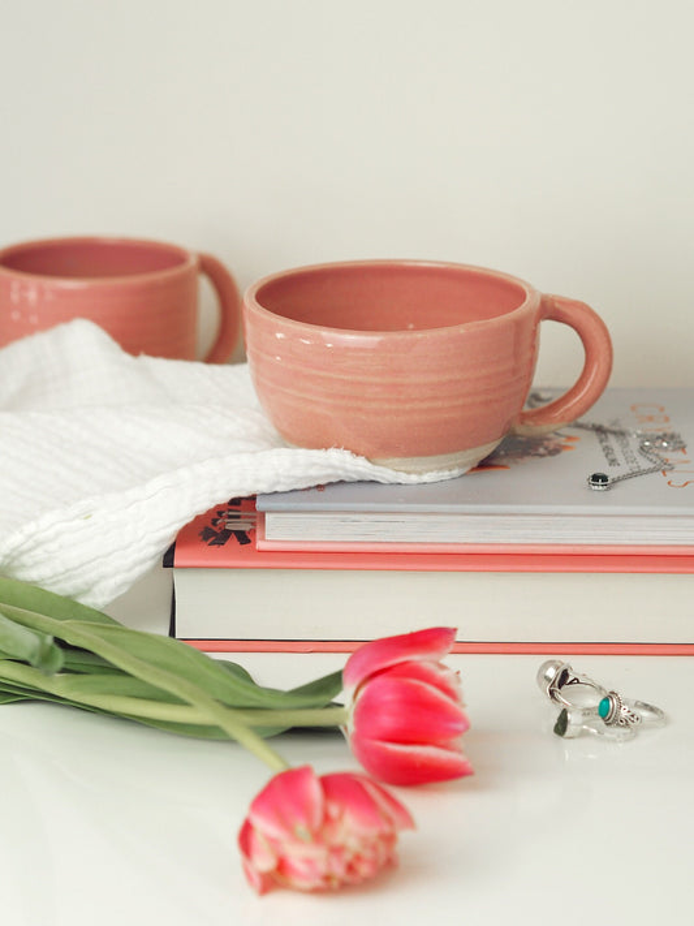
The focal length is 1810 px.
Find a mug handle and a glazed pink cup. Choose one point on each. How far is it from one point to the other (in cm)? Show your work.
Mug handle: at (587, 375), depth: about 72.6 cm
Glazed pink cup: at (410, 360), depth: about 65.8 cm
Offset across the image: about 7.4 cm
Depth offset = 72.6 - 65.8 = 6.8 cm
Distance = sqrt(offset across the image^2 + depth offset^2) = sqrt(7.4^2 + 6.8^2) = 10.0 cm
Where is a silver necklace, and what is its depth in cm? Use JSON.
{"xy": [643, 448], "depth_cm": 72.9}
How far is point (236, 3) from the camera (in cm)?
91.3
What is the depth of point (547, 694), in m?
0.635
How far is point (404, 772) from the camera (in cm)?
56.0
